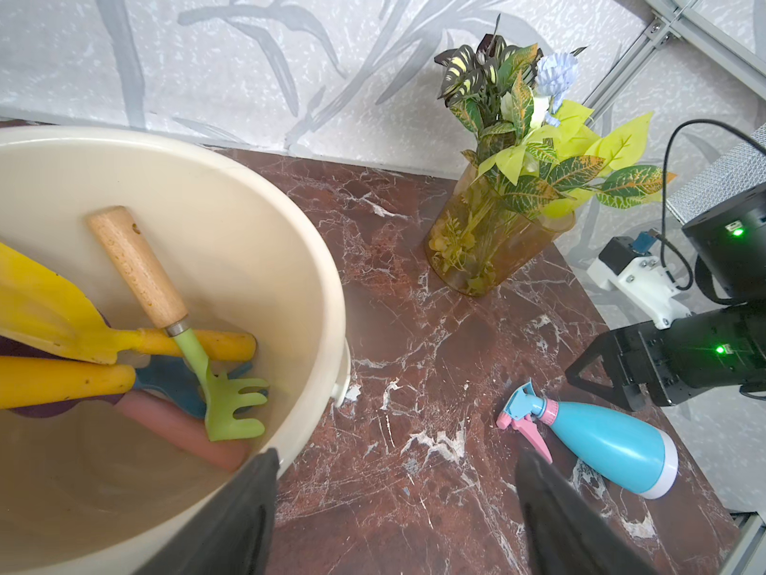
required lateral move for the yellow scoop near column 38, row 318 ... Left
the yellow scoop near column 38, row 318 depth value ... 17.2 cm
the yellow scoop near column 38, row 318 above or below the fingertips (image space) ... Above
